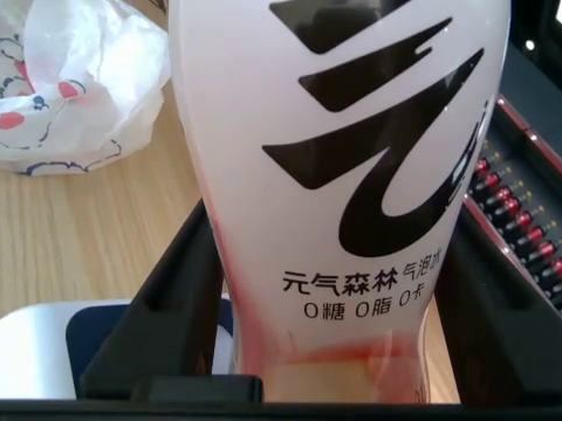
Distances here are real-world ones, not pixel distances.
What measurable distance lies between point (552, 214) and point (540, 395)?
1.68m

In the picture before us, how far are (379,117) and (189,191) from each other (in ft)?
0.89

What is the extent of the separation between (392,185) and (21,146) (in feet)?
0.66

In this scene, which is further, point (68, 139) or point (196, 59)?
point (68, 139)

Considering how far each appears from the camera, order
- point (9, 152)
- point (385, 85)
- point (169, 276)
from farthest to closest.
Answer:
point (9, 152)
point (169, 276)
point (385, 85)

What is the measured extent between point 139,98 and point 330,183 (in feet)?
0.79

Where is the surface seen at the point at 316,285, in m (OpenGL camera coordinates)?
(0.008, -0.016, -0.080)

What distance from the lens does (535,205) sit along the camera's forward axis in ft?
4.74

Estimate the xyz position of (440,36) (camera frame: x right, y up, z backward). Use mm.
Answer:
(25, 27, -59)

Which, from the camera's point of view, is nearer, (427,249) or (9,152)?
(427,249)

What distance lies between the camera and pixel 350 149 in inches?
2.58

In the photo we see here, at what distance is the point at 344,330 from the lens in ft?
0.28

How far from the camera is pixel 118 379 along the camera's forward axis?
0.07m

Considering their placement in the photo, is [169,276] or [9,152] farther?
[9,152]

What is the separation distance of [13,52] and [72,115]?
111 mm

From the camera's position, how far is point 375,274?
0.08 m

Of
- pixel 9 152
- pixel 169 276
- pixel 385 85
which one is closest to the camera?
pixel 385 85

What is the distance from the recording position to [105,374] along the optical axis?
67mm

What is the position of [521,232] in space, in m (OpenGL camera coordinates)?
(0.949, -0.086, -1.454)

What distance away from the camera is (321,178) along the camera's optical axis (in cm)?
6.8

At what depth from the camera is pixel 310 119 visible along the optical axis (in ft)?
0.21

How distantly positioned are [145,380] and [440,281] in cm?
7.7

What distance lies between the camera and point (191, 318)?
0.08m
